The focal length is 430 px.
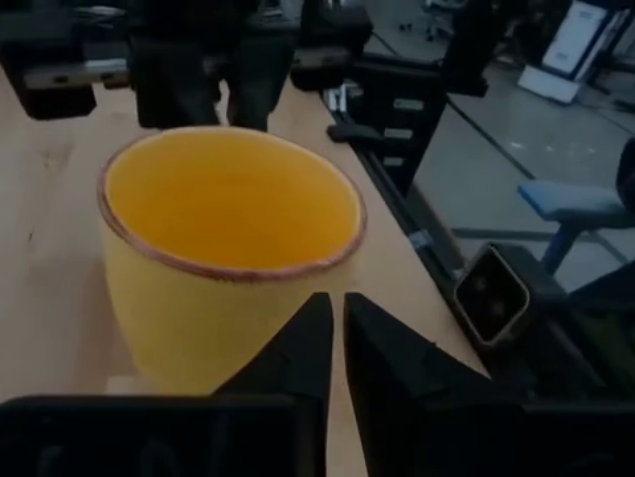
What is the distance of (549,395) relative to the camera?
0.219 meters

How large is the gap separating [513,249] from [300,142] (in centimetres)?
24.2

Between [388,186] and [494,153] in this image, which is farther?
[494,153]

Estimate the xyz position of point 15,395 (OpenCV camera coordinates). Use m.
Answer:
(-0.124, 0.064, 0.169)

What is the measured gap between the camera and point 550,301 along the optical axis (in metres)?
0.214

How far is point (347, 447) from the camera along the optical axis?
7.52 inches

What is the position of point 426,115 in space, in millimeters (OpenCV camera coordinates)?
(160, -180, 636)

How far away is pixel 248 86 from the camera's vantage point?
0.705 feet

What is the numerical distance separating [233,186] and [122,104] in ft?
0.969

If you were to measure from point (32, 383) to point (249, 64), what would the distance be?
0.582 ft

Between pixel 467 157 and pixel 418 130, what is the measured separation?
1.922 m

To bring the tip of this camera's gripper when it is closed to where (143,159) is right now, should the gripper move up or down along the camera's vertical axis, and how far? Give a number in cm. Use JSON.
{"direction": "up", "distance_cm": 4.8}

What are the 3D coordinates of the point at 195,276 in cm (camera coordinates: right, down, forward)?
(-3.2, 1.0, 11.2)

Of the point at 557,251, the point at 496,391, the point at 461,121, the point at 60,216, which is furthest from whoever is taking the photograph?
the point at 461,121

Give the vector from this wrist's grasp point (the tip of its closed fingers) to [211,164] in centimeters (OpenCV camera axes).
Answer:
(-4.8, -4.9, 5.7)

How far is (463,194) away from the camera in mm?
2070

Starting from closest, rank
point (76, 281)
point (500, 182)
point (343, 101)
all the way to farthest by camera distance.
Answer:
1. point (76, 281)
2. point (343, 101)
3. point (500, 182)

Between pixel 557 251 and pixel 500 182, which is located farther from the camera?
pixel 500 182

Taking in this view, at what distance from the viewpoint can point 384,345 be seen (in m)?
0.076

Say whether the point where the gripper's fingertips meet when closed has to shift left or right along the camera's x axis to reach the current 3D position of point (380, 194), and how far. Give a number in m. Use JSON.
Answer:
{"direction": "right", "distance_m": 0.048}

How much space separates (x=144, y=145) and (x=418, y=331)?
184 mm

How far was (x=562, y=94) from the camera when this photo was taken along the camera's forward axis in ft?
11.806

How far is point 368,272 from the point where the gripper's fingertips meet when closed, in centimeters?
18.1

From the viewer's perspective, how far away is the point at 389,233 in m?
0.328

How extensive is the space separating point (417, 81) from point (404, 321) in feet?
1.467

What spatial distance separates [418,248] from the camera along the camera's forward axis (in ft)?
1.054

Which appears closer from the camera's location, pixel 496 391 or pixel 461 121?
pixel 496 391
